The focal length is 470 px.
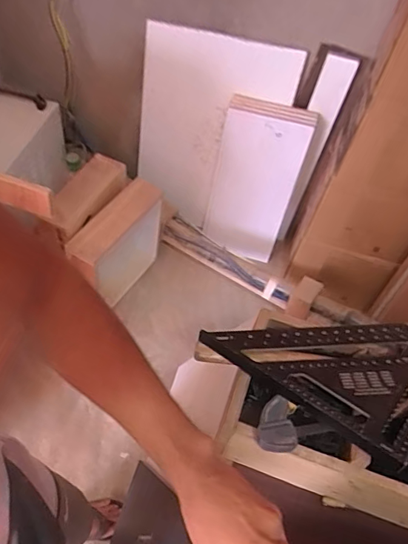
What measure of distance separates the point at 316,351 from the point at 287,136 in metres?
1.068

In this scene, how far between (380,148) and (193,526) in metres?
1.238

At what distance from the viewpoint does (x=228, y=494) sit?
1.313ft

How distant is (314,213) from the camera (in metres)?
1.666

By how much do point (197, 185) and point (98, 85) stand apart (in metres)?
0.501

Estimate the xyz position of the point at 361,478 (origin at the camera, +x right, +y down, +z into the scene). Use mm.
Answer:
(204, 272, 600)

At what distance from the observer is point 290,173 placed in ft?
5.478

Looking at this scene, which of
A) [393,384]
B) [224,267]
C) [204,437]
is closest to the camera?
[204,437]

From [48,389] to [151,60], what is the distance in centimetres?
111.6

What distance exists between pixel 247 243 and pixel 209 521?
5.000 feet

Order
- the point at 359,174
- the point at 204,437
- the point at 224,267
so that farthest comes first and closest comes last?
the point at 224,267 → the point at 359,174 → the point at 204,437

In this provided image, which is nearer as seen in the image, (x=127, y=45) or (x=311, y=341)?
(x=311, y=341)

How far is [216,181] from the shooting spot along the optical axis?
1786mm

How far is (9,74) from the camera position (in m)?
1.758

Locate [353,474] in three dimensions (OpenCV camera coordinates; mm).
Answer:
(195, 268, 602)

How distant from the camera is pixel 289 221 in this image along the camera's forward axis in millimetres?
1859

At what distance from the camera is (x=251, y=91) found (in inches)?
61.16

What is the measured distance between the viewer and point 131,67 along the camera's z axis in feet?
5.469

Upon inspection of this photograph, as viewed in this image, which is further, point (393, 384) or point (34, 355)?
point (34, 355)

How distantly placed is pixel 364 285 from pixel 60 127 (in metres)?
1.157

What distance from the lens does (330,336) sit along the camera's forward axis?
68.5 cm

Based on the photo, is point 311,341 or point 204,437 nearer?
point 204,437

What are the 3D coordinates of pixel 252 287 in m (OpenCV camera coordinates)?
(0.161, 0.063, 1.646)
